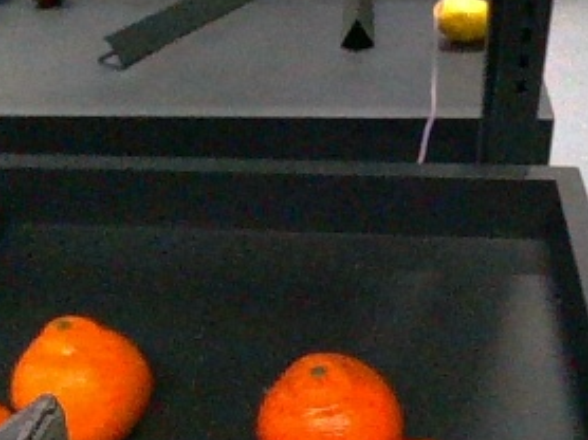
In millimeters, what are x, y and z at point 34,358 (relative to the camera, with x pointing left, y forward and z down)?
(188, 623, 101)

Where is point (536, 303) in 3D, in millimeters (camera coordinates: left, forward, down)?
(-221, 756, 76)

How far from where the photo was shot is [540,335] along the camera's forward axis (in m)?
0.721

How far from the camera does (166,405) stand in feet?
2.201

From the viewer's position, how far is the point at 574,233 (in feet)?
2.453

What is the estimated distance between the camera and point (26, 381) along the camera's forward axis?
616 mm

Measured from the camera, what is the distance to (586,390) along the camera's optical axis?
63.6 cm

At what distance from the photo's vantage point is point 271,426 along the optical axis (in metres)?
0.556

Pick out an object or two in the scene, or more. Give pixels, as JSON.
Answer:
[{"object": "likely lemon", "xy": [464, 17]}]

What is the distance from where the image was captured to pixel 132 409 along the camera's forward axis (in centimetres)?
61.8

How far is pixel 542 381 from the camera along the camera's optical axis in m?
0.673
